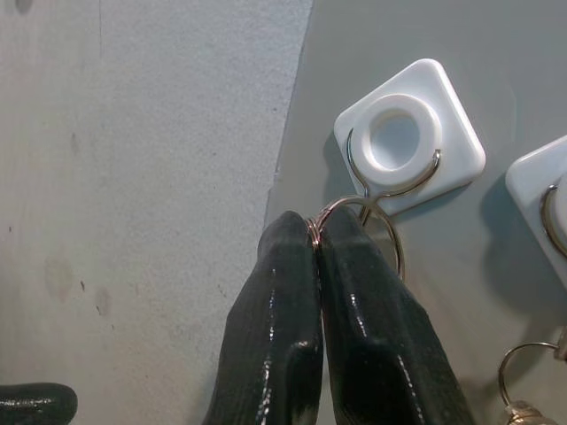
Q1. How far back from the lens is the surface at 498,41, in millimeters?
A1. 97 millimeters.

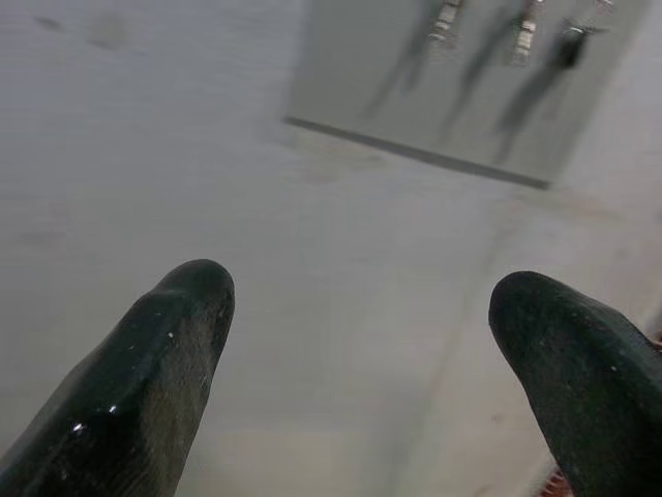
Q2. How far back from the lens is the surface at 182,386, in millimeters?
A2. 71 millimeters.

